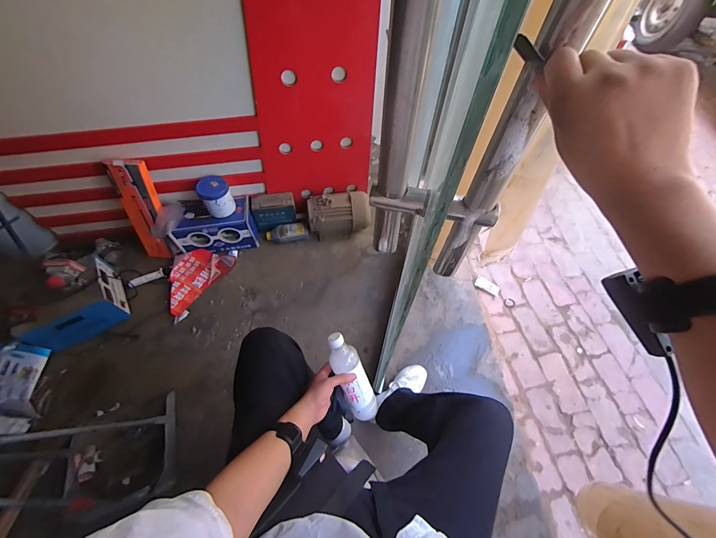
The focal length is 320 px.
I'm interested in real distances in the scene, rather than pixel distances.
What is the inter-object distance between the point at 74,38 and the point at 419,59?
4.653 feet

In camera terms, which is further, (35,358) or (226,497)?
(35,358)

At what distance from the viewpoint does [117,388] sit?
3.698ft

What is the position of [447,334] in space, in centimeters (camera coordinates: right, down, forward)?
(36.9, 27.0, 129.7)

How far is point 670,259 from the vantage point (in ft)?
0.68

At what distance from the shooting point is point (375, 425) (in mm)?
1100

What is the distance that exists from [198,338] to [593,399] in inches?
65.80

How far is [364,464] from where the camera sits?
0.65 metres

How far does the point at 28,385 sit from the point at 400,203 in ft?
4.52

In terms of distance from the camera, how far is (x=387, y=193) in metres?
0.44

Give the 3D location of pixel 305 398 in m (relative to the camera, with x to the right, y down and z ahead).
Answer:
(-0.101, 0.251, 0.611)

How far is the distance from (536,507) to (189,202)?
169.9 centimetres

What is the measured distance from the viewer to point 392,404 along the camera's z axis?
1020 mm

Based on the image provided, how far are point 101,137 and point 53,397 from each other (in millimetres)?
926

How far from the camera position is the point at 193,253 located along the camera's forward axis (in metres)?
1.41

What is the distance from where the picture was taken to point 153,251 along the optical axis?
140.8 cm

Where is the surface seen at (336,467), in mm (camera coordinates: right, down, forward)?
(-39, 368, 586)

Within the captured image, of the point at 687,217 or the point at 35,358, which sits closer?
the point at 687,217

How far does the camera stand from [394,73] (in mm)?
312

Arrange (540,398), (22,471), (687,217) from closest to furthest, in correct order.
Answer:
(687,217) → (22,471) → (540,398)

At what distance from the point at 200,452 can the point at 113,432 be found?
29.6 cm

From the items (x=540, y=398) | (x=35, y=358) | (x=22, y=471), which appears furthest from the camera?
(x=540, y=398)

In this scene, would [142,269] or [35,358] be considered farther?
[142,269]
